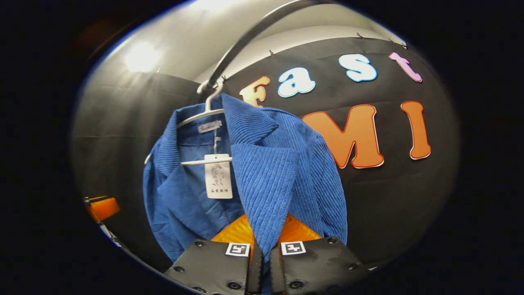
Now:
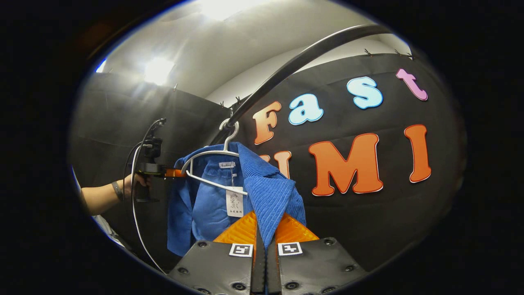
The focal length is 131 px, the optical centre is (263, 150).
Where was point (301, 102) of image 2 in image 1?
[291, 75]
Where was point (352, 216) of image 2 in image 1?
[353, 192]
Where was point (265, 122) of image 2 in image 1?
[253, 97]
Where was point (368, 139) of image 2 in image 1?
[365, 110]
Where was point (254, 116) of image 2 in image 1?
[240, 92]
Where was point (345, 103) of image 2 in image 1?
[338, 75]
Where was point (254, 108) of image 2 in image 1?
[241, 85]
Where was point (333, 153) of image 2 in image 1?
[329, 123]
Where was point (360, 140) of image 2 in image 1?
[357, 111]
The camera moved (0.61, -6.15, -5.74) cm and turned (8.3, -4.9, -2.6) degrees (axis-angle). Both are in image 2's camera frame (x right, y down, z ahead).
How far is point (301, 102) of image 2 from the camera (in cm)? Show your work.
In image 1: (291, 75)
Lens distortion: too large to triangulate
Depth: about 82.6 cm
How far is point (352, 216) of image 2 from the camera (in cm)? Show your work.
In image 1: (353, 192)
Lens distortion: too large to triangulate
Depth: about 45.2 cm
